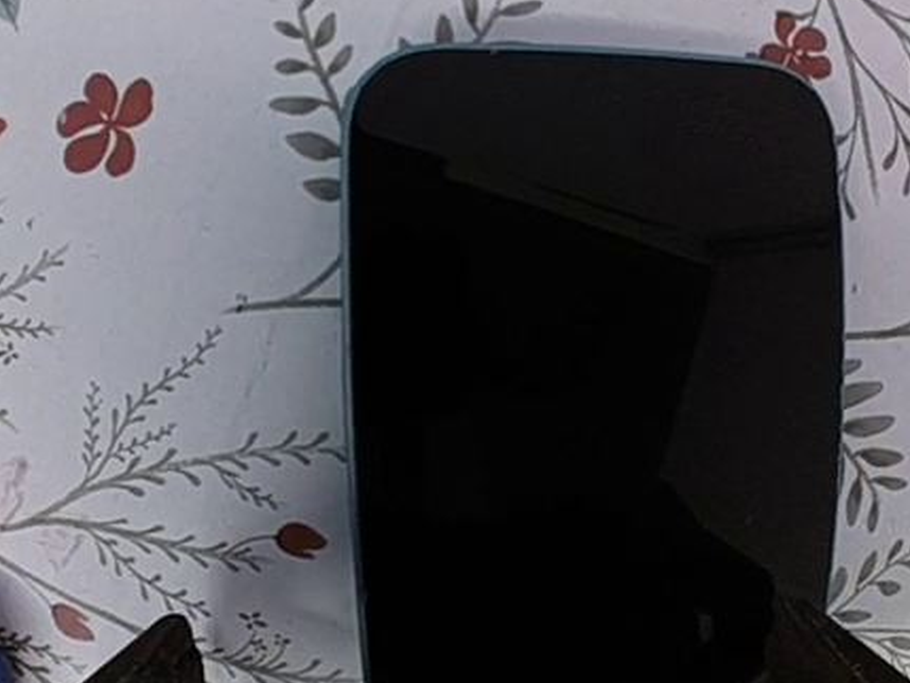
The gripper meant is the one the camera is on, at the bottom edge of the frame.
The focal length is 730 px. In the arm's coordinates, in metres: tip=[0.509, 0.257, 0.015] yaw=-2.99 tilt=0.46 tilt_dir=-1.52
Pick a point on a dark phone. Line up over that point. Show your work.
Dark phone: pixel (601, 418)
Where the gripper would land: (484, 655)
Offset right in the picture ≈ 0.015 m
Offset up in the picture ≈ 0.034 m
Picture right, in the arm's axes = (cos(yaw), sin(yaw)) = (cos(-2.99), sin(-2.99)) = (-0.989, -0.151)
Picture up, in the arm's axes = (-sin(yaw), cos(yaw)) = (0.151, -0.989)
Move = offset right × picture right + offset up × picture up = 0.015 × (-0.989, -0.151) + 0.034 × (0.151, -0.989) = (-0.010, -0.036) m
Target = tip + move = (0.509, 0.257) + (-0.010, -0.036) = (0.499, 0.221) m
Length of the move = √((-0.010)² + (-0.036)²) = 0.037 m
Lined up already (within 0.02 m)? 0.037 ≥ 0.02, so no
